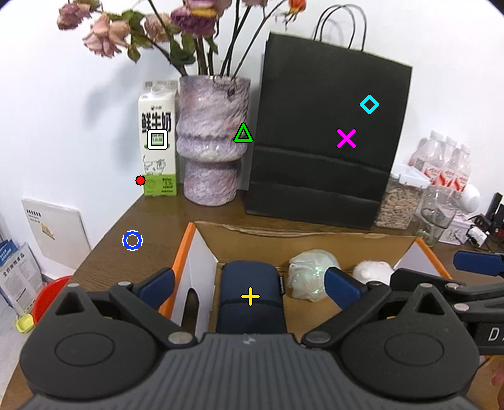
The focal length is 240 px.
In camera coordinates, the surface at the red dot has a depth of 56.6 centimeters.
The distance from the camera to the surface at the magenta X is 36.1 centimeters.
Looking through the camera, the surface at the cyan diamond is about 32.4 centimeters away.
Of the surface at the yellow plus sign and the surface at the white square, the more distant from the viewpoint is the surface at the white square.
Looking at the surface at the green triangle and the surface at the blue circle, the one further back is the surface at the green triangle.
